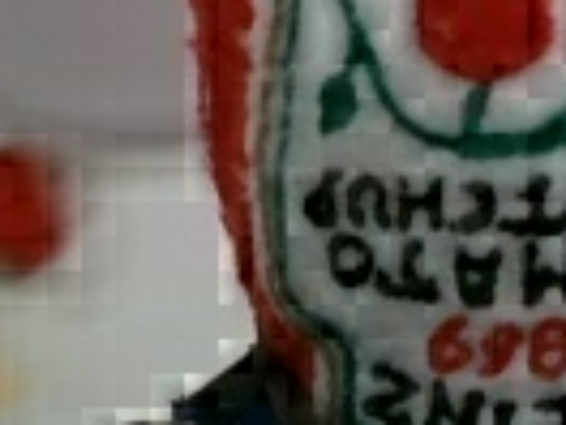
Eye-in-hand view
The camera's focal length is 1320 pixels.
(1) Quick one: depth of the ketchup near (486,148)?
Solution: 131 millimeters
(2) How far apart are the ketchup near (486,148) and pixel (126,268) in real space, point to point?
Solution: 316 millimeters
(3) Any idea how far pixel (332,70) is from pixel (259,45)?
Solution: 8 millimeters
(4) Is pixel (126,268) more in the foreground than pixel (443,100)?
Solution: No
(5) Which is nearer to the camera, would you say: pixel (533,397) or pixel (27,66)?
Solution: Pixel (533,397)
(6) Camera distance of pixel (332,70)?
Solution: 132 millimeters
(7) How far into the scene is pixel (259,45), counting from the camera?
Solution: 134 millimeters
